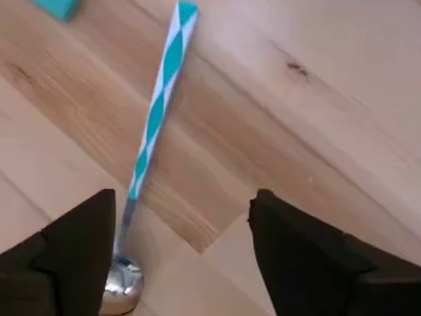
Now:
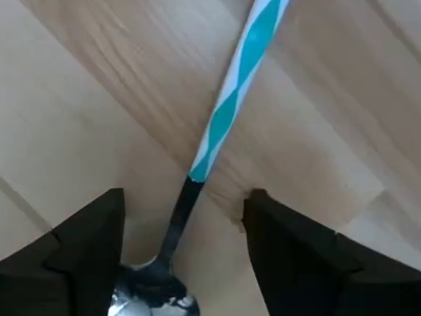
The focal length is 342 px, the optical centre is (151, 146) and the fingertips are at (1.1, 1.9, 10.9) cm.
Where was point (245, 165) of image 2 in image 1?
[167, 188]
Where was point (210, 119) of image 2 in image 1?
[136, 161]
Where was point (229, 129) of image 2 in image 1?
[146, 166]
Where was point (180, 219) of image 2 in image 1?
[126, 221]
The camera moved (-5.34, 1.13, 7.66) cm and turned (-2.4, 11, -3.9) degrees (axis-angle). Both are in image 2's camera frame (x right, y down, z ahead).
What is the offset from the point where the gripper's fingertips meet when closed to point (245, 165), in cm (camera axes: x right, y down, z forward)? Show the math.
In image 1: (167, 188)
Lens distortion: small
Corrected for the turn = (167, 188) rotated by (2.4, -11, 3.9) degrees = (99, 173)
Parallax in x = 99 − 245 = -146 px
Pixels from centre = 99 − 151 = -52 px
Depth = (focal length × move right − pixels from centre × move ahead) ÷ parallax = (342 × (-5.34) − (-52) × 7.66) ÷ (-146) = (-1826.28 − (-398.32)) ÷ (-146) = -1427.96 ÷ (-146) = 9.8 cm
Right of the camera = (x − centre x) × depth ÷ focal length = (245 − 151) × 9.8 ÷ 342 = 2.7 cm
Down from the camera = (y − centre y) × depth ÷ focal length = (165 − 146) × 9.8 ÷ 342 = 0.5 cm
From the fingertips = (right, down, depth) − fingertips = (2.7, 0.5, 9.8) − (1.1, 1.9, 10.9) = (1.6, -1.4, -1.1) cm
Between the fingers? maybe
